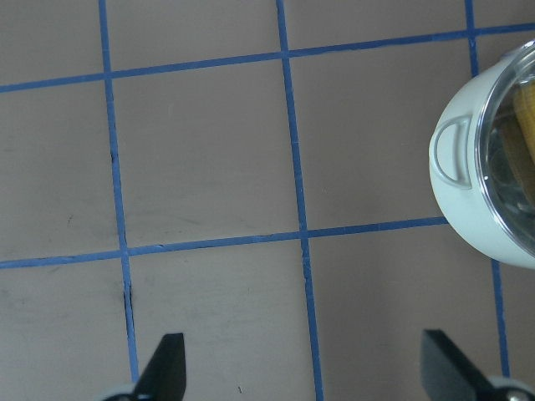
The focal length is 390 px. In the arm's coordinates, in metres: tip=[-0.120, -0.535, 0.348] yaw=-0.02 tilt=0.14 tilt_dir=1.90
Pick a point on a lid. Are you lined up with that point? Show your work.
Lid: at (506, 124)
Spot straight below the gripper: (292, 253)
Error right in the image ≈ 0.242 m
Error up in the image ≈ 0.151 m
Image right, in the arm's axes = (cos(yaw), sin(yaw)) = (cos(-0.02), sin(-0.02)) = (1.000, -0.020)
Image up, in the arm's axes = (-sin(yaw), cos(yaw)) = (0.020, 1.000)
Move = error right × image right + error up × image up = 0.242 × (1.000, -0.020) + 0.151 × (0.020, 1.000) = (0.245, 0.146) m
Target = tip + move = (-0.120, -0.535) + (0.245, 0.146) = (0.125, -0.389) m
Distance to move = √(0.245² + 0.146²) = 0.285 m
Lined up (within 0.02 m)? 0.285 ≥ 0.02, so no
